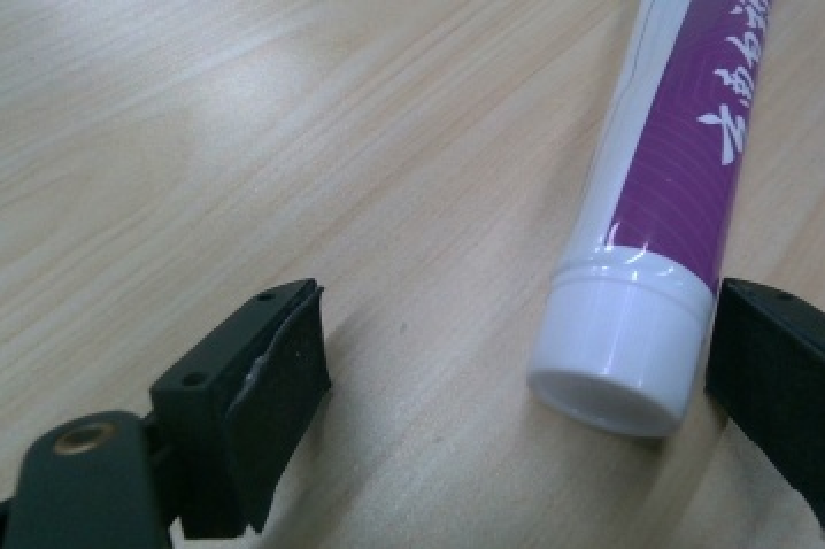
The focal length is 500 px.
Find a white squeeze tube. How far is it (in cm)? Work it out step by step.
Position in the image: (635, 276)
Edge pixels: (586, 188), (726, 226)
Apparent span = √((726 − 586)² + (226 − 188)²) = 145 px
Real span ≈ 2.6 cm
Depth = focal length × real span / apparent span = 500 × 2.6 / 145 = 9.0 cm
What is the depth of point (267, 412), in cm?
7.1
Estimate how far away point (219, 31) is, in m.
0.16
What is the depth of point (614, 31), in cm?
16.1
